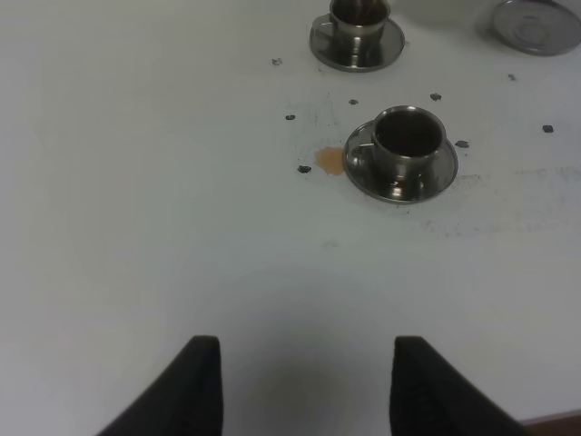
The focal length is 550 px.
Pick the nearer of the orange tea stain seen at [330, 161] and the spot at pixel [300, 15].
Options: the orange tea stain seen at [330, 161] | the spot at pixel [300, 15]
the orange tea stain seen at [330, 161]
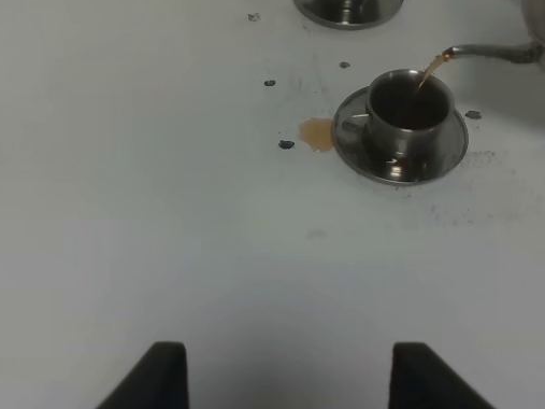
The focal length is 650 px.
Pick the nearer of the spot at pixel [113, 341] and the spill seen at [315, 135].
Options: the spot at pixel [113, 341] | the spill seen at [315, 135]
the spot at pixel [113, 341]
